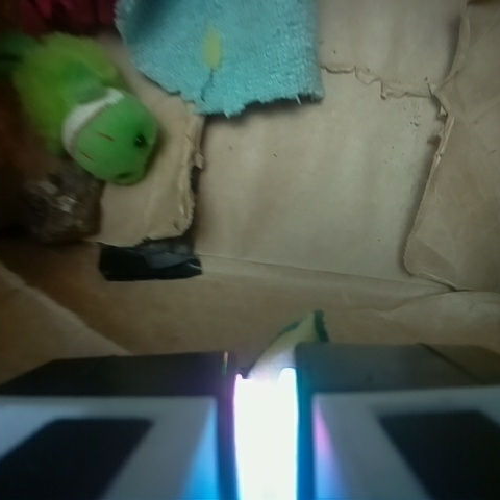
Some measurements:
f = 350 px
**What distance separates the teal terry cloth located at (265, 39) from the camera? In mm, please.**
124

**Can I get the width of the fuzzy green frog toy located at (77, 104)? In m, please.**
0.039

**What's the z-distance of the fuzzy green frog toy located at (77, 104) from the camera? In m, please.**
0.120

